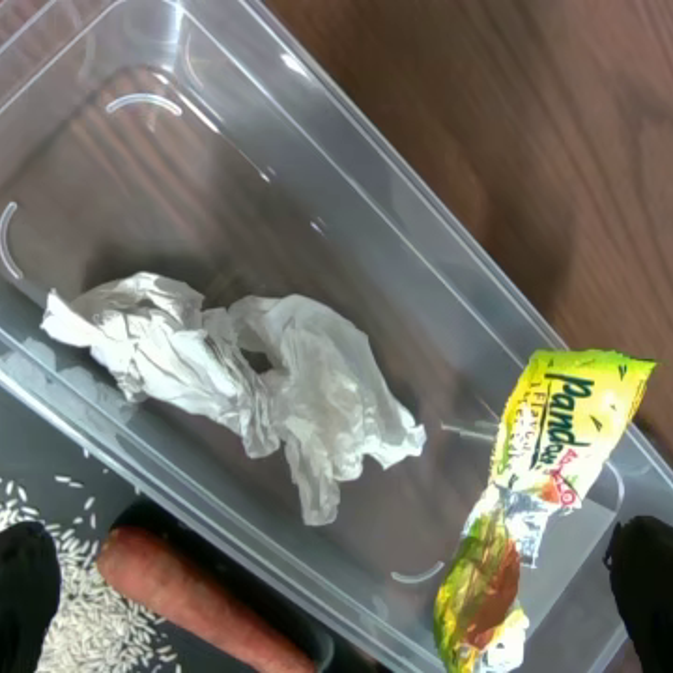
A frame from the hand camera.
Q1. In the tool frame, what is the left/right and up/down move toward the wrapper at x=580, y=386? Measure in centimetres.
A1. Right 9.5 cm; down 4.5 cm.

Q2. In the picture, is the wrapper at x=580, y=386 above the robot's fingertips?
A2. Yes.

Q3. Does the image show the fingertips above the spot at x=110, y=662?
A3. Yes.

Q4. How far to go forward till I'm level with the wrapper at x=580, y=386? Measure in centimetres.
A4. ~12.7 cm.

